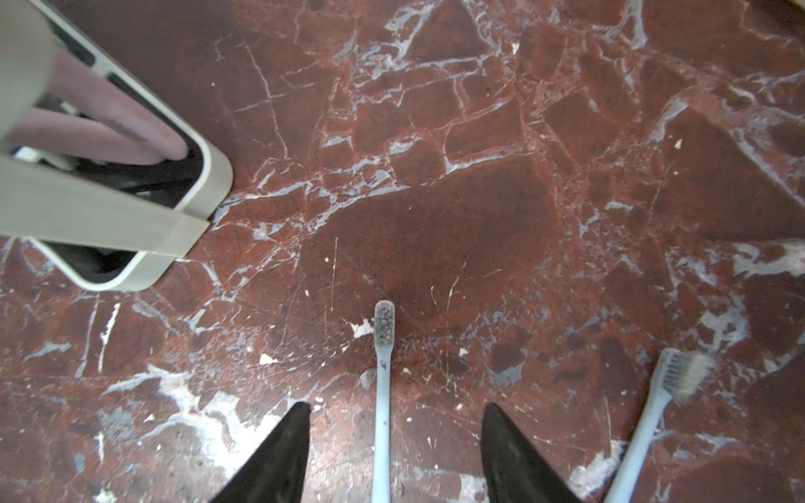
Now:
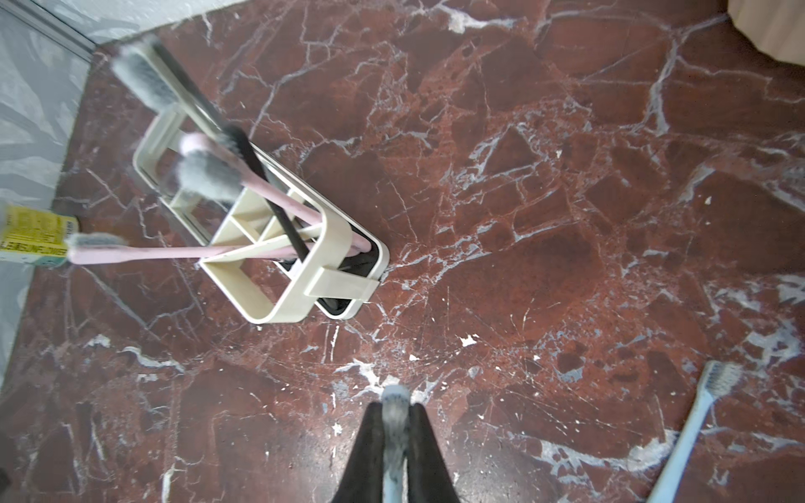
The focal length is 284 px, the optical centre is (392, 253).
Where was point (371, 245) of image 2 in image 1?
[188, 148]
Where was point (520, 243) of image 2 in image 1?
[452, 176]
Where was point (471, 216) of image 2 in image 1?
[382, 124]
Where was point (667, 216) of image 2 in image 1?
[636, 158]
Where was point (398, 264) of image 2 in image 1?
[248, 193]
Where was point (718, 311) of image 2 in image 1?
[676, 285]
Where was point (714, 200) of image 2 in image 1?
[684, 144]
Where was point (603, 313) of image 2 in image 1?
[554, 286]
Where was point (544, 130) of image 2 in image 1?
[498, 8]
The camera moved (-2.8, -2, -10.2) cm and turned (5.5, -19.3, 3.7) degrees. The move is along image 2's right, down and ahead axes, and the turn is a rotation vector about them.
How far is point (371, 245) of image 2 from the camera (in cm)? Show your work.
Same point in image 1: (188, 148)
Lens distortion: small
With the camera's turn undone = (188, 148) rotated by (-5.5, 19.3, -3.7) degrees = (307, 200)
Shift in x = 307 - 371 = -64 px
Pixels from centre = 307 - 392 = -85 px
Depth = (focal length * move right - pixels from centre * move ahead) / shift = (284 * (-2.8) - (-85) * (-10.2)) / (-64) = (-795.2 - 867) / (-64) = -1662.2 / (-64) = 26.0 cm
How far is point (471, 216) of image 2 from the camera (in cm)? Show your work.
Same point in image 1: (382, 124)
Lens distortion: small, but non-square pixels can throw off triangulation
Estimated depth ≈ 25.5 cm
